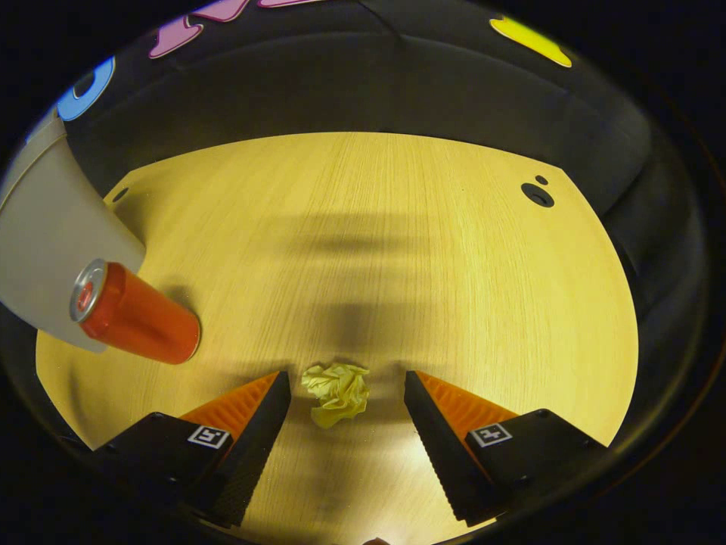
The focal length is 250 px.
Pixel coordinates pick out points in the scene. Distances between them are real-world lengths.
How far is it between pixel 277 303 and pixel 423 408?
0.14m

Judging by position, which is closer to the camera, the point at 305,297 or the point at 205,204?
the point at 305,297

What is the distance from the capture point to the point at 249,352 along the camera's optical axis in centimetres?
16.6

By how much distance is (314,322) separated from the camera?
0.18 metres

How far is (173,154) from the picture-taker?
392 mm

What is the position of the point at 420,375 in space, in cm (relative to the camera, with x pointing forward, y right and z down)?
(13.6, 3.8, 7.3)

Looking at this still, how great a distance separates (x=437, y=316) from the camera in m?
0.19

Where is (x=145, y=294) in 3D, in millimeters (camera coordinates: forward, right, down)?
(111, -144, 16)

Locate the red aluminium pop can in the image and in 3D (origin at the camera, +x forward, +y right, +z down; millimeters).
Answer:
(133, 314), at (94, -140, 29)

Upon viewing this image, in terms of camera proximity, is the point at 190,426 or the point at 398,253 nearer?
the point at 190,426

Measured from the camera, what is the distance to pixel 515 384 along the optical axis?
148mm

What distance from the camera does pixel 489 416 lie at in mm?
81

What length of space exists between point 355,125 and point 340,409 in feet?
1.50

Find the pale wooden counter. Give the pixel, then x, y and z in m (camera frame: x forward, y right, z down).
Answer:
[378, 226], at (0.236, 0.016, -0.052)

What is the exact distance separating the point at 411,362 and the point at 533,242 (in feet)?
0.69

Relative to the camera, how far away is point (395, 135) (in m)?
0.36

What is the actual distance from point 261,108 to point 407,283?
1.362ft

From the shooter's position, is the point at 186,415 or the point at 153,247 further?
the point at 153,247

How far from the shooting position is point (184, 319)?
0.15 m
